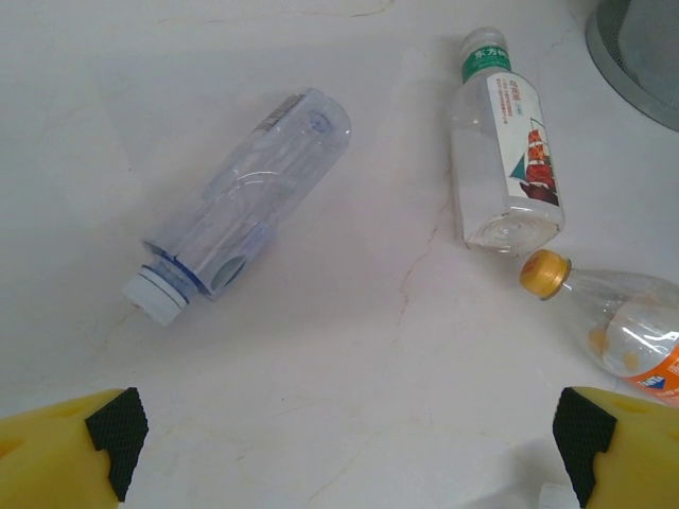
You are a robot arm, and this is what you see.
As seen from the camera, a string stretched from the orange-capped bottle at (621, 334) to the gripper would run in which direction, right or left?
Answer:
left
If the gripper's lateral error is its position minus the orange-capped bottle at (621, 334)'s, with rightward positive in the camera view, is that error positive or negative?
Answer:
negative
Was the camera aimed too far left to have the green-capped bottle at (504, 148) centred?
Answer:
yes
